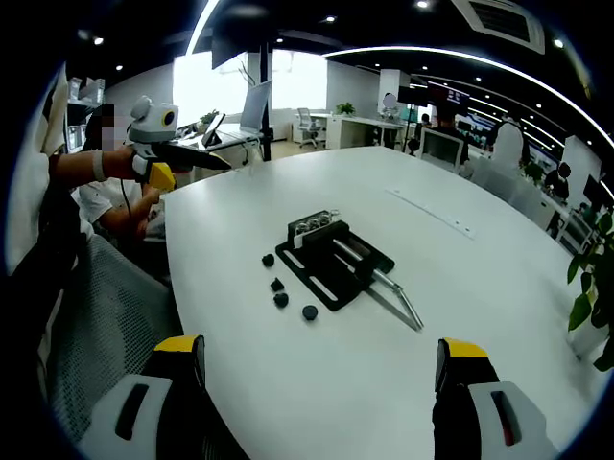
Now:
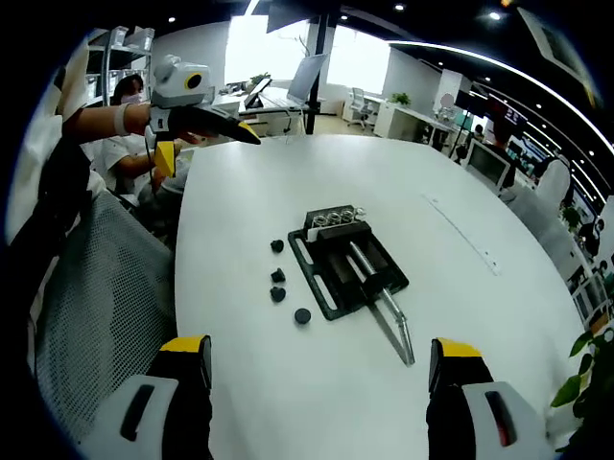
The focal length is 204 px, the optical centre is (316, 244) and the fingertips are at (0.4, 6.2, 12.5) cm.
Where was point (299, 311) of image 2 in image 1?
[305, 309]
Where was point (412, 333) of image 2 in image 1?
[412, 300]
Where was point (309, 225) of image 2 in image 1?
[293, 234]
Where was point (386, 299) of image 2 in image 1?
[379, 278]
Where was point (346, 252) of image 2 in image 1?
[332, 251]
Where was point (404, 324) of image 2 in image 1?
[402, 293]
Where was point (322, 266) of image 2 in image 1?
[313, 268]
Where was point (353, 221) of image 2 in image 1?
[331, 222]
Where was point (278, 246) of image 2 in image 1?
[269, 260]
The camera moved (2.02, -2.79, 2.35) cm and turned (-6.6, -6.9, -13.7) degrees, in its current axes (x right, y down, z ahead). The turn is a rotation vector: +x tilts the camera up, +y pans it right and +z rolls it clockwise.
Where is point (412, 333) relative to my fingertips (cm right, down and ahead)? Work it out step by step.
In image 1: (412, 300)
Lens distortion: too large to triangulate
Estimated depth: about 22.6 cm
Right of the camera: about 12.4 cm
Down from the camera: about 11.7 cm
Offset = (right, down, depth) - fingertips = (12.4, 11.7, 22.6) - (0.4, 6.2, 12.5) = (12.0, 5.5, 10.1) cm
Between the fingers? no
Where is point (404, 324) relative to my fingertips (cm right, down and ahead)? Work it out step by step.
In image 1: (402, 293)
Lens distortion: too large to triangulate
Estimated depth: about 20.2 cm
Right of the camera: about 9.9 cm
Down from the camera: about 9.1 cm
Offset = (right, down, depth) - fingertips = (9.9, 9.1, 20.2) - (0.4, 6.2, 12.5) = (9.5, 2.9, 7.7) cm
Between the fingers? no
